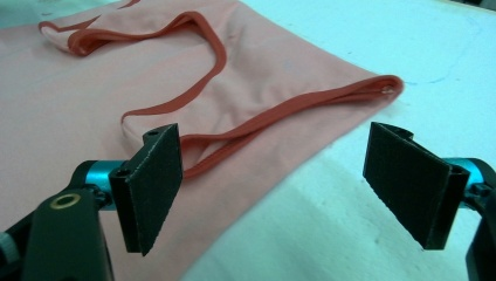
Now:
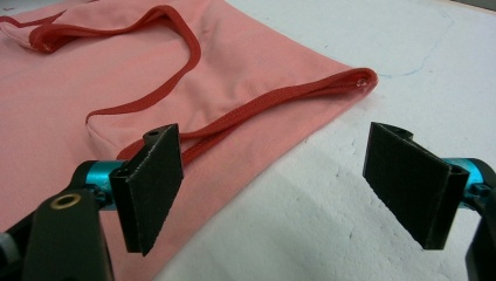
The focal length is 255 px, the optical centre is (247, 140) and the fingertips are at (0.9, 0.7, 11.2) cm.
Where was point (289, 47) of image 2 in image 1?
[313, 53]
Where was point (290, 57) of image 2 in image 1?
[315, 63]
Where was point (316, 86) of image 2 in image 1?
[341, 92]
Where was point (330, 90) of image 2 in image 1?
[355, 96]
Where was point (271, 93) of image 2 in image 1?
[297, 98]
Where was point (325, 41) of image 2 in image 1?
[349, 48]
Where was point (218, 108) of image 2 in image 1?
[245, 111]
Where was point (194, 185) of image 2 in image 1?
[223, 186]
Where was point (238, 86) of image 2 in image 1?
[264, 90]
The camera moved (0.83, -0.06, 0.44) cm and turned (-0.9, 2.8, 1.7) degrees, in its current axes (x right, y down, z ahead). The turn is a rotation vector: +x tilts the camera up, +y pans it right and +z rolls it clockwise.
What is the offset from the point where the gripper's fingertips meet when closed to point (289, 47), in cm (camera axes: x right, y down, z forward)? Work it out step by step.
In image 1: (313, 53)
Lens distortion: small
Corrected for the turn = (313, 53) rotated by (0.9, -2.8, -1.7) degrees = (298, 48)
Shift in x = 298 - 289 = 9 px, too small to triangulate
Depth by eye ≈ 21.5 cm
Right of the camera = (x - centre x) × depth / focal length = (289 - 247) × 21.5 / 255 = 3.5 cm
Down from the camera = (y - centre y) × depth / focal length = (47 - 140) × 21.5 / 255 = -7.8 cm
Offset = (right, down, depth) - fingertips = (3.5, -7.8, 21.5) - (0.9, 0.7, 11.2) = (2.6, -8.5, 10.3) cm
Would closing now pinch that exact spot? no
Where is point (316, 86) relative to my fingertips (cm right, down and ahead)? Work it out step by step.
In image 1: (341, 92)
Lens distortion: small
Corrected for the turn = (341, 92) rotated by (0.9, -2.8, -1.7) degrees = (326, 86)
Shift in x = 326 - 316 = 10 px
Pixels from centre = 326 - 247 = 79 px
Depth = (focal length × move right - pixels from centre × move ahead) / shift = (255 × 0.83 - 79 × 0.44) / 10 = (211.65 - 34.76) / 10 = 176.89 / 10 = 17.7 cm
Right of the camera = (x - centre x) × depth / focal length = (316 - 247) × 17.7 / 255 = 4.8 cm
Down from the camera = (y - centre y) × depth / focal length = (86 - 140) × 17.7 / 255 = -3.7 cm
Offset = (right, down, depth) - fingertips = (4.8, -3.7, 17.7) - (0.9, 0.7, 11.2) = (3.9, -4.4, 6.5) cm
Would closing now pinch that exact spot? no
